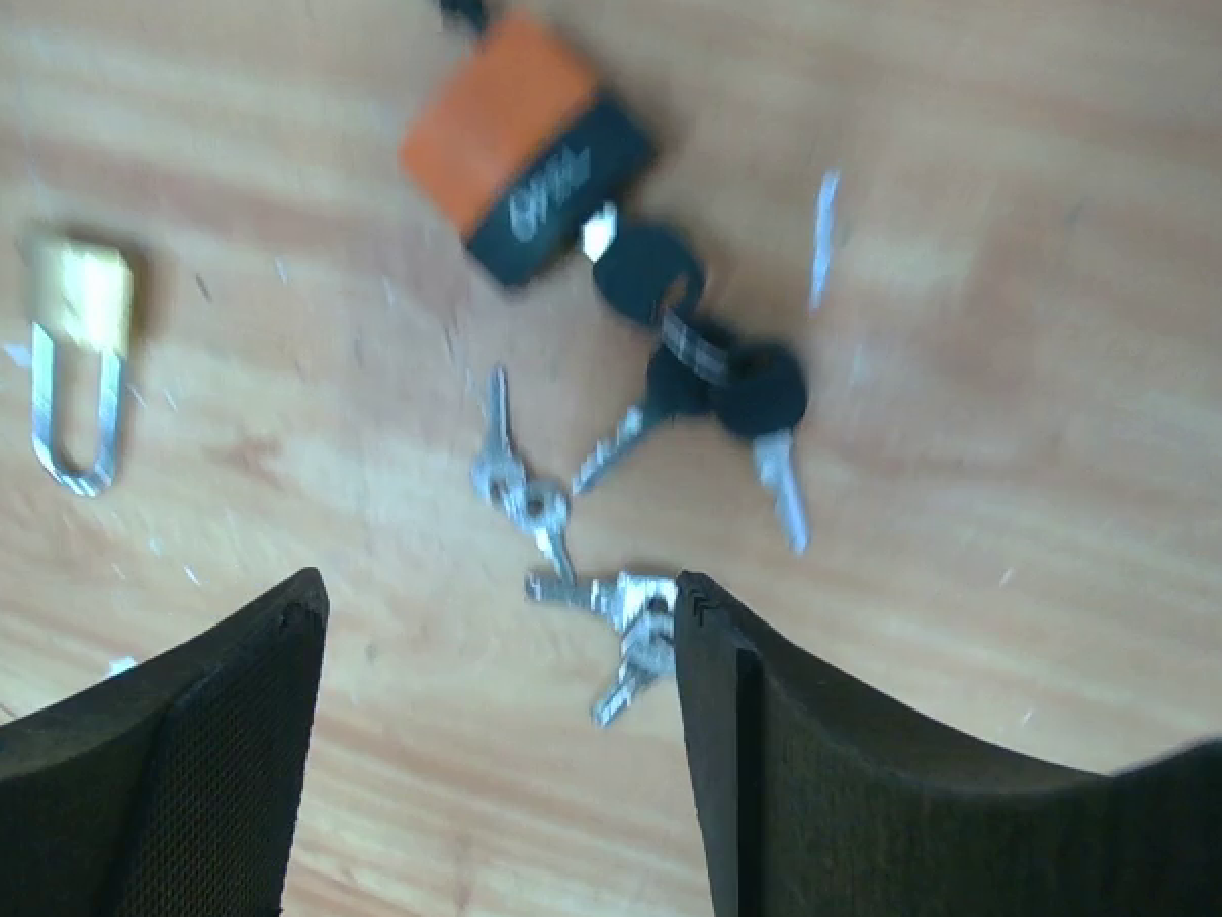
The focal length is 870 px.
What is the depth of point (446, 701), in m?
0.251
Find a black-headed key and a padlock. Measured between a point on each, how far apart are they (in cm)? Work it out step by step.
Black-headed key: pixel (650, 274), depth ≈ 18.9 cm
Padlock: pixel (525, 150), depth ≈ 18.2 cm
Offset across the image ≈ 3.7 cm
Depth offset = 18.9 − 18.2 = 0.7 cm
Distance = √(offset across the image² + depth offset²) = √(3.7² + 0.7²) = 3.8 cm
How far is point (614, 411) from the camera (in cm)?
21.7
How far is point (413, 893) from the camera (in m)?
0.274
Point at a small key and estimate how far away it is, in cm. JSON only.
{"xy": [763, 399], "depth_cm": 19.9}
